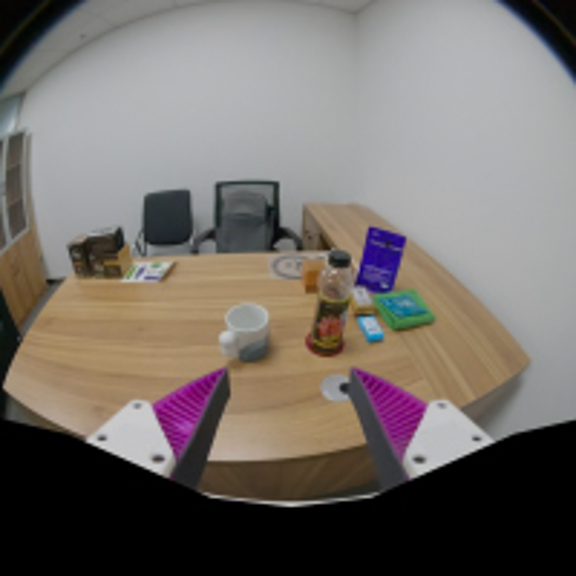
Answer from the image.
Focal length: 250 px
(1) camera to the wooden table at (142,347) distance pls
No need to be exact.
Solution: 51 centimeters from the camera.
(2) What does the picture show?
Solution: A two-fingered gripper faces a wooden desk holding a mug, a bottle and several small packages, with two office chairs behind it.
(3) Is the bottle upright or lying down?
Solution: Upright
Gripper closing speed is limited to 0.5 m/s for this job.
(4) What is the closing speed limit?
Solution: 0.5 m/s
(5) the spot at (413,289) vs the round white disc at (338,390), which is further away
Solution: The spot at (413,289) is the more distant one.
(6) The purple stand-up card at (384,254) is how far from the camera? No need to be exact.
Solution: The depth is 72 centimeters.
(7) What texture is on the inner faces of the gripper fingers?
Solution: The magenta inner faces have a ribbed texture of parallel ridges.
